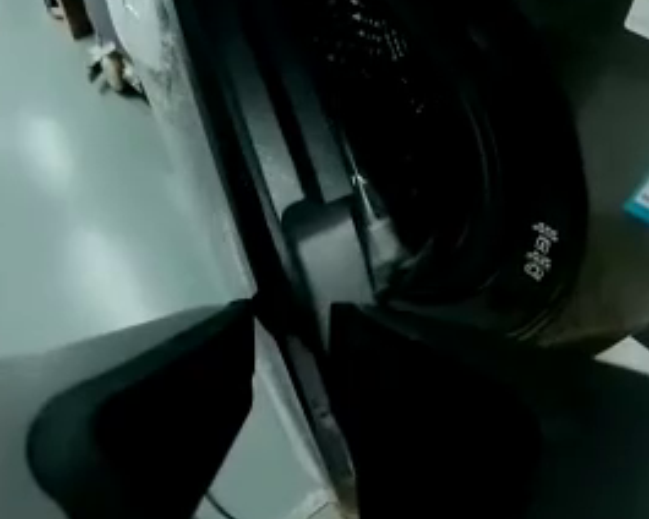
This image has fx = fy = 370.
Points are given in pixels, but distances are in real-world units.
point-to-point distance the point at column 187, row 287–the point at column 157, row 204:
0.28 m
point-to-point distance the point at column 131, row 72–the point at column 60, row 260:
0.65 m
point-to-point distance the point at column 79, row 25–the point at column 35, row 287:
1.28 m
